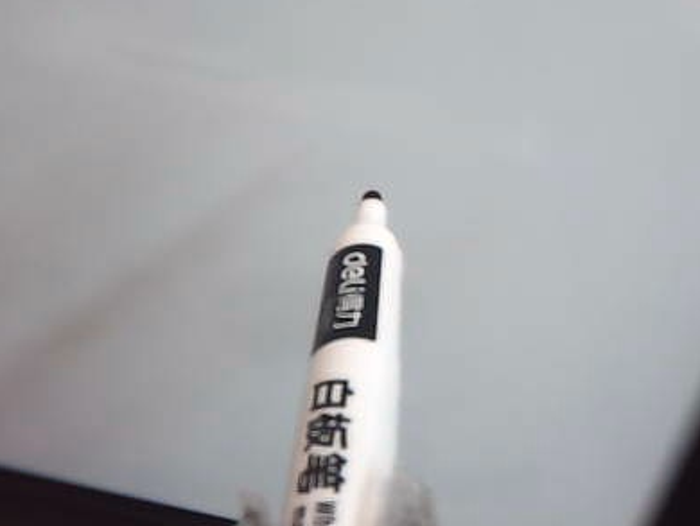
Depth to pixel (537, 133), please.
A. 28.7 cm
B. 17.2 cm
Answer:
A. 28.7 cm
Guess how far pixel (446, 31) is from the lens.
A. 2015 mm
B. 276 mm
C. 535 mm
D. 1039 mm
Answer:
B. 276 mm
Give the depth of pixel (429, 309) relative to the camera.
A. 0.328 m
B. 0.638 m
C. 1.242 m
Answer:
A. 0.328 m
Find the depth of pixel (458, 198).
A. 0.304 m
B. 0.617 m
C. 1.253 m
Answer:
A. 0.304 m
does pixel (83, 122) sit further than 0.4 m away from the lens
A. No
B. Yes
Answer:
A. No
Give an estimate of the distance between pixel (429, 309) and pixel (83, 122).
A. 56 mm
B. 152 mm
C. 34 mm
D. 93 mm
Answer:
B. 152 mm
